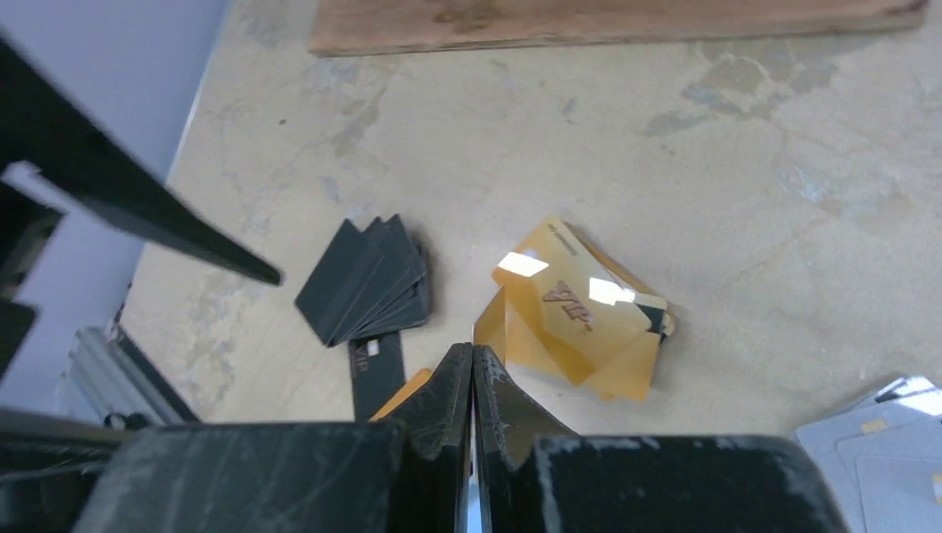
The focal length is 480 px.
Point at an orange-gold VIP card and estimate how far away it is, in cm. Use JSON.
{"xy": [573, 321], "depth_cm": 26.4}
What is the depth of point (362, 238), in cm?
35.7
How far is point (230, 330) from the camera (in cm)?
46.4
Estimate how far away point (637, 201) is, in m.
0.28
